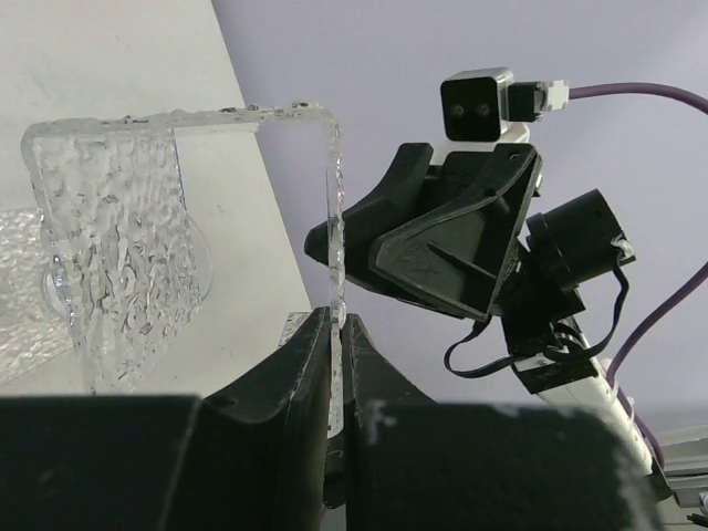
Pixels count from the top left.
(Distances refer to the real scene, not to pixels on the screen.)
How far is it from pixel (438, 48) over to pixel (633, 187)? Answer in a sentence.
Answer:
The real-world distance between pixel (438, 48) and pixel (633, 187) is approximately 0.377 metres.
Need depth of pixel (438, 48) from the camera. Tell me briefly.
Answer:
From the lens, pixel (438, 48) is about 0.697 metres away.
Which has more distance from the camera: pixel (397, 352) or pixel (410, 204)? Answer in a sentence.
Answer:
Comparing pixel (410, 204) with pixel (397, 352), the object at greater depth is pixel (397, 352).
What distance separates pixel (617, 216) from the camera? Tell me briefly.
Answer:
The z-distance from the camera to pixel (617, 216) is 0.684 metres.
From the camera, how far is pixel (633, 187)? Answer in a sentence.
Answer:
The distance from the camera to pixel (633, 187) comes out to 0.668 metres.
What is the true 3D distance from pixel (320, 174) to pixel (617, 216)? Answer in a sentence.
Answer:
Taking depth into account, pixel (320, 174) and pixel (617, 216) are 0.499 metres apart.
